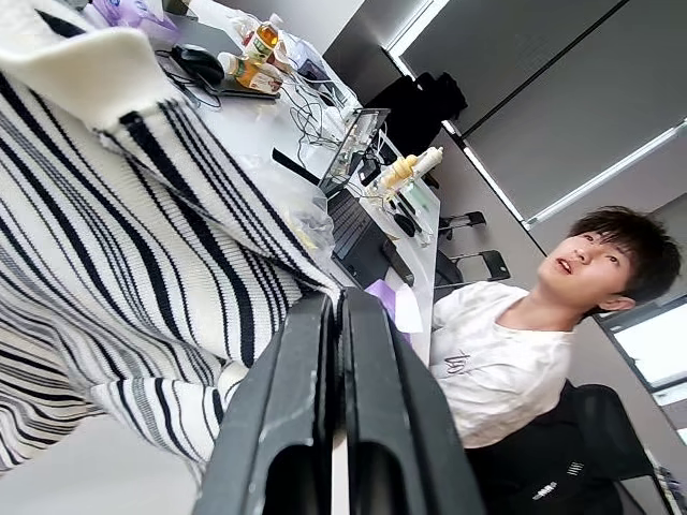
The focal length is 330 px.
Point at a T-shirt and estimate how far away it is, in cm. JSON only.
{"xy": [499, 374], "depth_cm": 68.9}
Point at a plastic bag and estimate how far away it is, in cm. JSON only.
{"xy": [316, 222], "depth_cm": 59.7}
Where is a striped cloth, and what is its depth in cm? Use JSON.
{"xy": [154, 273], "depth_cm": 11.0}
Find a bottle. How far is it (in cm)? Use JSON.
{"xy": [256, 75], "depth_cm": 75.5}
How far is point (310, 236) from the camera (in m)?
0.566
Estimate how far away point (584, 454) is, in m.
0.970
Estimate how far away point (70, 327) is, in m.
0.152
